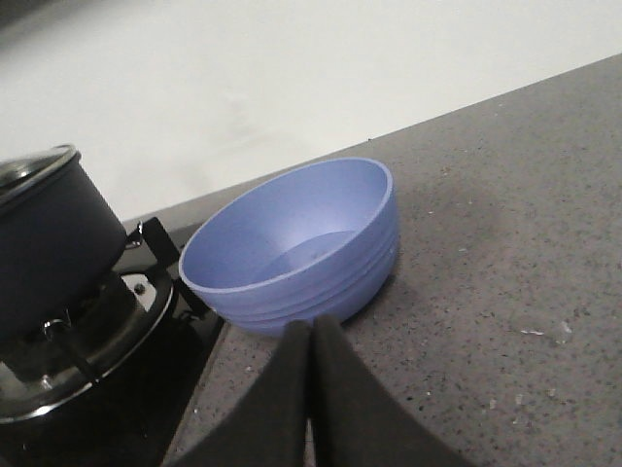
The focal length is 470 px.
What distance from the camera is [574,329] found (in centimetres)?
24.0

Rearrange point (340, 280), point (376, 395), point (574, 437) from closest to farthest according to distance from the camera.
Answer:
1. point (376, 395)
2. point (574, 437)
3. point (340, 280)

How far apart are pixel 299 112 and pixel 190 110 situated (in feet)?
0.447

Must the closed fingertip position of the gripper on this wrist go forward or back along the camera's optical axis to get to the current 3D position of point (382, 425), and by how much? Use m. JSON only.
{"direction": "back", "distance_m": 0.048}

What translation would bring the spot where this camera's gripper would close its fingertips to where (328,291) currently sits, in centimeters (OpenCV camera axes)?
(0.7, 0.5, 13.9)

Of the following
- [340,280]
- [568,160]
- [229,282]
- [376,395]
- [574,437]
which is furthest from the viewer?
[568,160]

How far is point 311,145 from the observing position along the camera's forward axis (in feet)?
1.968

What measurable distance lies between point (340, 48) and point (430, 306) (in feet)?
1.144

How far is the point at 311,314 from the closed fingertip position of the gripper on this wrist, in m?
0.148

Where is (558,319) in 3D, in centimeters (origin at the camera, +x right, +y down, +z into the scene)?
(12.6, 5.0, 24.8)

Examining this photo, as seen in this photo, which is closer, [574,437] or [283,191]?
[574,437]

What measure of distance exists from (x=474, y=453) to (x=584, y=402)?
0.052 metres

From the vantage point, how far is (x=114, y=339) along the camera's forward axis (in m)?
0.383

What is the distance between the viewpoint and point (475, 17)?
1.656ft

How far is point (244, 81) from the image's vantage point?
566 mm

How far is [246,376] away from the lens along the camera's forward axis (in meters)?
0.308

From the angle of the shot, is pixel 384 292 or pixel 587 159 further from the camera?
pixel 587 159

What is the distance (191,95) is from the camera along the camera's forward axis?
583 mm

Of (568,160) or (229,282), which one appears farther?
(568,160)

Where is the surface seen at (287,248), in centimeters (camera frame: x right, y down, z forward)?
(-2.2, 2.0, 38.5)

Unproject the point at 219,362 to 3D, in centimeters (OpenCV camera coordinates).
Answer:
(-6.6, 9.6, 33.1)

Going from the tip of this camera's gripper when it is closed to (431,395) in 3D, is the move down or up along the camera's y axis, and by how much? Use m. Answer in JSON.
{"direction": "down", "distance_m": 0.055}

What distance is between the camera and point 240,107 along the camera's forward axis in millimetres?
584

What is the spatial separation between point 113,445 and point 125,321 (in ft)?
0.397

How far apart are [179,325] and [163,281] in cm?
6.5

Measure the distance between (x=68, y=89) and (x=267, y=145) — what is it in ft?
0.838

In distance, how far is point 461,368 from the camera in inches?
9.71
